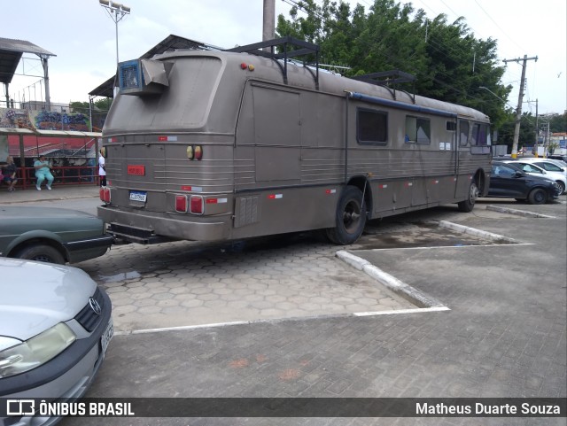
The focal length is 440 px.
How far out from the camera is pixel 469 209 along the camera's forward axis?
1343cm

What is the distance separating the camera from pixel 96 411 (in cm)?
295

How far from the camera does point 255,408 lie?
9.86 ft

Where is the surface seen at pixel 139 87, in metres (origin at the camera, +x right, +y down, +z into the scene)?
(-1.95, -1.71, 5.94)

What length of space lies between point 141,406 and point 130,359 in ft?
2.30

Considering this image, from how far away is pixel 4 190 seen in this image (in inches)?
688

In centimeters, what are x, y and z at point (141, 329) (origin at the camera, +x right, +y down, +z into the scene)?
(-140, 114, 432)

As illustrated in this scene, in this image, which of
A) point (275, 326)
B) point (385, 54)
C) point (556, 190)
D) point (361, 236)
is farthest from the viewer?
point (385, 54)

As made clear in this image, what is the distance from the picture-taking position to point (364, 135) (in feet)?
26.8

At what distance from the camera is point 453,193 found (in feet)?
39.1

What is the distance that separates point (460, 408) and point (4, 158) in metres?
20.0

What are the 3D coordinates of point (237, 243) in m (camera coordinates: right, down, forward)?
(-0.88, 0.58, 8.46)

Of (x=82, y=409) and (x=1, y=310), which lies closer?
(x=1, y=310)

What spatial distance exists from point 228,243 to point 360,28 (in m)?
15.8

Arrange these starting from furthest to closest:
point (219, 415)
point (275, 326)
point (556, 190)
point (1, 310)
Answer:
point (556, 190) > point (275, 326) > point (219, 415) > point (1, 310)

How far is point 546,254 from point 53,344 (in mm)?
7994

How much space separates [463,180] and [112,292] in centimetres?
1028

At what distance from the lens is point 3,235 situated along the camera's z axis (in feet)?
15.7

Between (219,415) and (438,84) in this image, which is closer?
(219,415)

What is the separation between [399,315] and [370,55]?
54.9 ft

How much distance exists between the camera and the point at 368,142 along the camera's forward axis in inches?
327

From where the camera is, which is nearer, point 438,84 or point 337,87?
point 337,87

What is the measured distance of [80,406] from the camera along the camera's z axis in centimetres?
291
